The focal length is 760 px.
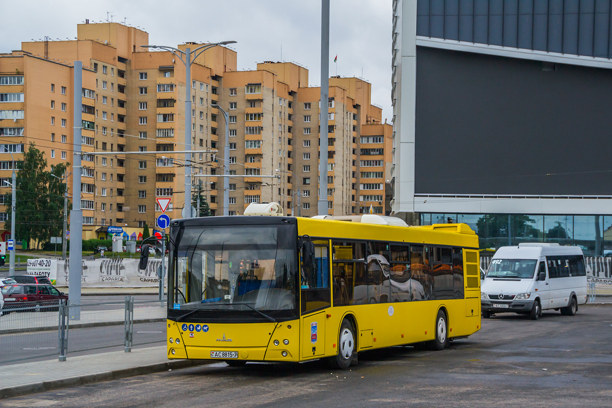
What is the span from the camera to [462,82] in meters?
55.7

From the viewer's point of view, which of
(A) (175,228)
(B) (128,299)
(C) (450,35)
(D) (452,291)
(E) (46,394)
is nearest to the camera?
(E) (46,394)

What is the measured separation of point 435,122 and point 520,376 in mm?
45518

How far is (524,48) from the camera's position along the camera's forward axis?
54562mm

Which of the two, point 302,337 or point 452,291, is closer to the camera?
point 302,337

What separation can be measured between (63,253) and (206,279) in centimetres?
5344

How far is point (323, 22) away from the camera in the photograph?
65.8 ft

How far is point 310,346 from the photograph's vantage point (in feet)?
37.8

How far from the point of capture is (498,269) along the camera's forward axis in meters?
26.7

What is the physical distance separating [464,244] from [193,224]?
8.13 metres

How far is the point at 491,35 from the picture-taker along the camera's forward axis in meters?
54.6

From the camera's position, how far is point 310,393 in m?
9.92

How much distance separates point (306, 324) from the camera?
451 inches

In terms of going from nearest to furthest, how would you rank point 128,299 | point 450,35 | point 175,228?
1. point 175,228
2. point 128,299
3. point 450,35

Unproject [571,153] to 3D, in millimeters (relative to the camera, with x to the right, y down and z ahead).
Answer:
(19535, -3727, 55844)

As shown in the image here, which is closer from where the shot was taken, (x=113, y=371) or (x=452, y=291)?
(x=113, y=371)

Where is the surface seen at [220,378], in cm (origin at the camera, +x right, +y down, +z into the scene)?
(-130, 266, 1157)

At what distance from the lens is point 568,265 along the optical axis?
2839 cm

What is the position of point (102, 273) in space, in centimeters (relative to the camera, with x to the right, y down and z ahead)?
(-1171, 400, 4369)

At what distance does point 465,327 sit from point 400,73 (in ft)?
136

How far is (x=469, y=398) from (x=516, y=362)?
427 centimetres

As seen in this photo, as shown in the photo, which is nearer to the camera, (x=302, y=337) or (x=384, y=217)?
(x=302, y=337)

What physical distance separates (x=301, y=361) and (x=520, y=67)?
4788 cm
